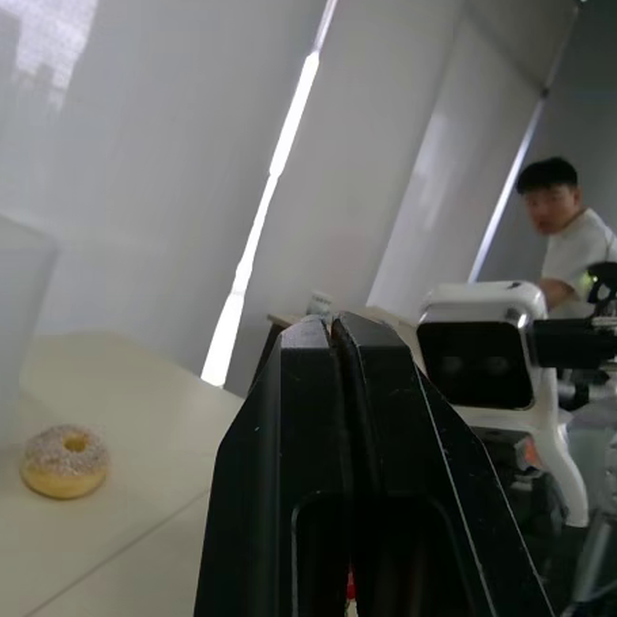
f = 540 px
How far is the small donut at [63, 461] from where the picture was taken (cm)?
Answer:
46.5 cm
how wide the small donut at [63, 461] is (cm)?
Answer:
7.6 cm
